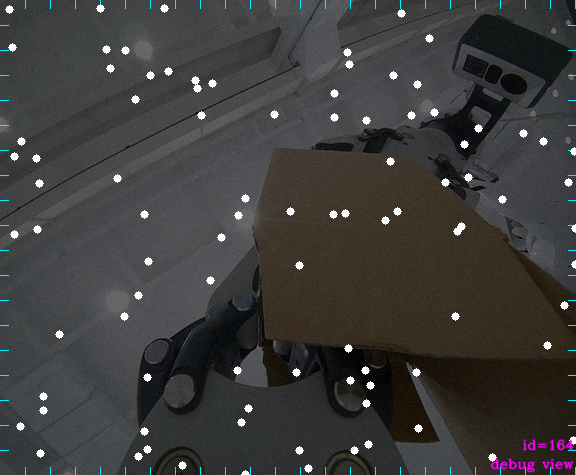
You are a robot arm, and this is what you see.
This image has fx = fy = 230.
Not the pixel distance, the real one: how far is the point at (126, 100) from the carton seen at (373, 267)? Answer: 4.15 m.
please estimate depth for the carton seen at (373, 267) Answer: 0.08 m.
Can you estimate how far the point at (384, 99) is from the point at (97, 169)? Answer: 4.68 m.
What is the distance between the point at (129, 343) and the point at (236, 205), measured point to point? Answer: 2.88 m.
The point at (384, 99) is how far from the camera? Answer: 4.03 m.
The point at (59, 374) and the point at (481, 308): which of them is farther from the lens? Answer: The point at (59, 374).
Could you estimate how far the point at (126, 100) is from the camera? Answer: 2.96 m.
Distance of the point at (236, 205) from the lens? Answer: 3.88 m.
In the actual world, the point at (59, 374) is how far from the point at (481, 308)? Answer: 5.35 m.
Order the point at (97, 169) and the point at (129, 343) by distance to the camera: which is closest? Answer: The point at (97, 169).
